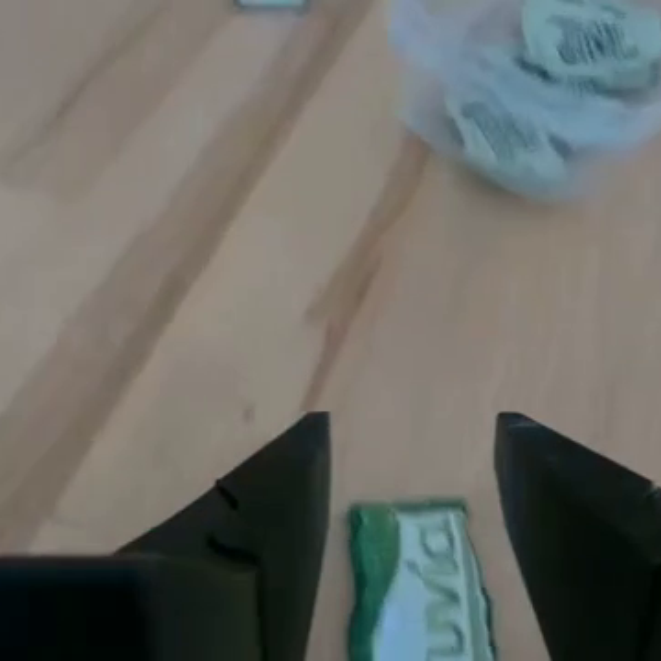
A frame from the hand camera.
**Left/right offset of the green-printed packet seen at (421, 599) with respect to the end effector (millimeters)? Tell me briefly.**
My estimate is 5 mm to the right.

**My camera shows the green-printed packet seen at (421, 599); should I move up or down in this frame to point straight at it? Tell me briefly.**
Down.

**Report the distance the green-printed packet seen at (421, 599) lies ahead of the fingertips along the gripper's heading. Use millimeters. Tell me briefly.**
8 mm more.

